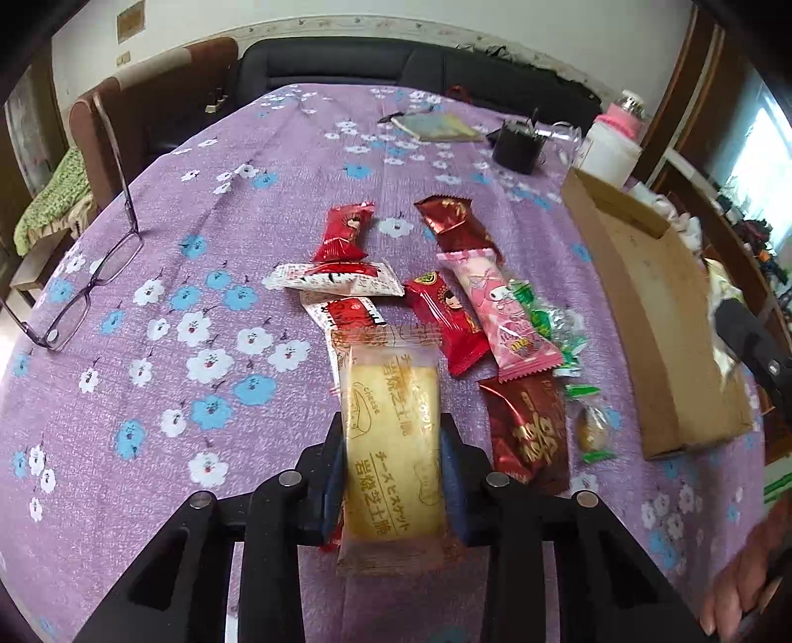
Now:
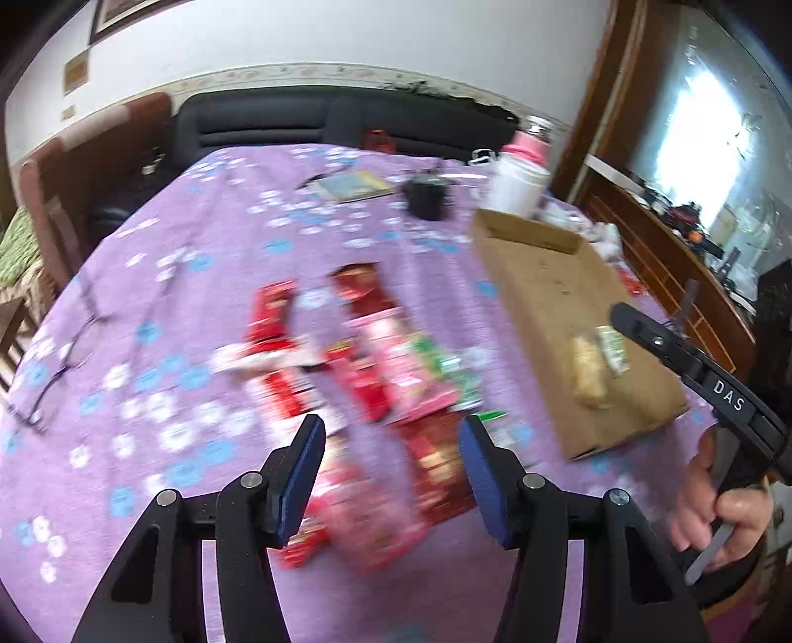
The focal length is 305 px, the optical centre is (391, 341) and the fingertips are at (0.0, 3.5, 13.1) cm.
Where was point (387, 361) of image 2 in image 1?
[482, 304]
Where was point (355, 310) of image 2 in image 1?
[444, 244]
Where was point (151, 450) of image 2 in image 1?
[174, 380]
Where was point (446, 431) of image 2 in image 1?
[541, 400]
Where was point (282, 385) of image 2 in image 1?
[350, 315]
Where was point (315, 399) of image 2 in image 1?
[388, 336]
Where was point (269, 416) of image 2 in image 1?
[329, 349]
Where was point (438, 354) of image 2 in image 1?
[539, 307]
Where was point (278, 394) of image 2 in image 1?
[344, 324]
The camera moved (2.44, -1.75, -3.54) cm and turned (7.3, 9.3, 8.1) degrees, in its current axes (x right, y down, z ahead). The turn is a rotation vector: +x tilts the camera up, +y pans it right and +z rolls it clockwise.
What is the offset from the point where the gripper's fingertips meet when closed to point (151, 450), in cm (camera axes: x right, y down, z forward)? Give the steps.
Match in image 1: (174, 380)
Lens distortion: too large to triangulate
Estimated depth ≈ 14.5 cm
Right of the camera ≈ -15.9 cm
Down from the camera ≈ 7.3 cm
Offset = (right, down, depth) - fingertips = (-15.9, 7.3, 14.5) - (0.0, 3.5, 13.1) = (-15.9, 3.8, 1.4) cm
Between the fingers? no
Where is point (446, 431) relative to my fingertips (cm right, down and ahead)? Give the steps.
Match in image 1: (541, 400)
Lens distortion: too large to triangulate
Estimated depth ≈ 18.0 cm
Right of the camera ≈ 3.4 cm
Down from the camera ≈ 5.6 cm
Offset = (right, down, depth) - fingertips = (3.4, 5.6, 18.0) - (0.0, 3.5, 13.1) = (3.4, 2.1, 4.9) cm
Between the fingers? no
